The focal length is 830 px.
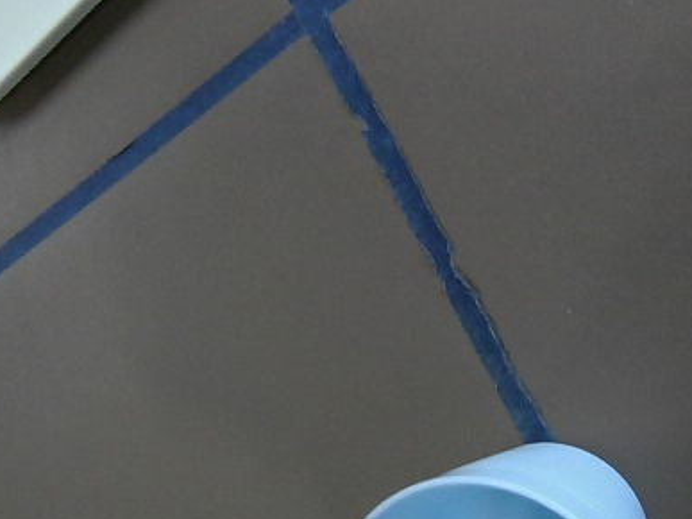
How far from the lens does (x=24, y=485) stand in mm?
363

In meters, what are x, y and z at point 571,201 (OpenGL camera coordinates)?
(0.071, 0.018, -0.258)

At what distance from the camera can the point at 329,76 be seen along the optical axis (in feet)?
0.964

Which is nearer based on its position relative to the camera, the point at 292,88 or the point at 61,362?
the point at 292,88

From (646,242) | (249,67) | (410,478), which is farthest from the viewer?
(249,67)

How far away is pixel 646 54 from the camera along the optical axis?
0.247 meters

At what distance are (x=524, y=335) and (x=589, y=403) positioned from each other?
0.029 m

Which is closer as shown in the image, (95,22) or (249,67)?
(249,67)

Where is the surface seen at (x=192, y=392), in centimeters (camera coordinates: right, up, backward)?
(-6.0, -5.2, -32.3)

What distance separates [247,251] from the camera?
0.310m

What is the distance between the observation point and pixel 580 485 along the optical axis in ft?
0.678

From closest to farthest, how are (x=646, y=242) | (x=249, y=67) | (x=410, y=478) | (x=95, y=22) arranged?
(x=646, y=242), (x=410, y=478), (x=249, y=67), (x=95, y=22)

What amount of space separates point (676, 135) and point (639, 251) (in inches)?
1.42

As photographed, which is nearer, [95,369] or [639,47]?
[639,47]

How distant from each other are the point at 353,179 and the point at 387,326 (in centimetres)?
5.3

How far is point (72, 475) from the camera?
0.351 meters

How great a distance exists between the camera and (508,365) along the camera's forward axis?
10.52 inches

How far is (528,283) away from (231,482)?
0.455ft

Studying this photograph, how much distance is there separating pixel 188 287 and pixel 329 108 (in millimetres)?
89

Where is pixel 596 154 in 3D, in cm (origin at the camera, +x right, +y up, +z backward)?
(7.7, 3.2, -25.4)

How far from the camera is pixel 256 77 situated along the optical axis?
12.08 inches

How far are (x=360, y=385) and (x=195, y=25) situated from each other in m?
0.149

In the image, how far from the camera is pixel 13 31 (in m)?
0.356
